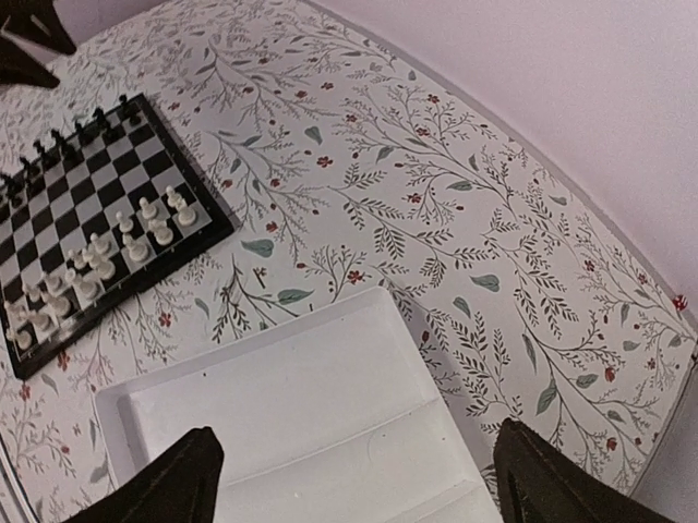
(1) The spot at pixel (240, 505) or the spot at pixel (411, 104), farther from camera?
[A] the spot at pixel (411, 104)
[B] the spot at pixel (240, 505)
Solution: A
(2) Which lies at the greater depth: the spot at pixel (524, 195) or the spot at pixel (128, 300)?
[A] the spot at pixel (524, 195)
[B] the spot at pixel (128, 300)
Solution: A
(3) How far does the camera sit from the spot at pixel (284, 45)?
[A] 112.7 cm
[B] 51.4 cm
Solution: B
(4) Does the camera see the spot at pixel (660, 384) from a shorter distance than the spot at pixel (456, 474)?
[A] Yes
[B] No
Solution: B
(5) Please estimate how far the spot at pixel (524, 195) lies from the spot at pixel (411, 104).
[A] 10.7 cm
[B] 19.0 cm
Solution: B
(6) Find the real distance, not the image one, between the spot at pixel (128, 300) and the spot at pixel (240, 505).
[A] 21.5 cm
[B] 13.2 cm
[C] 8.1 cm
Solution: A
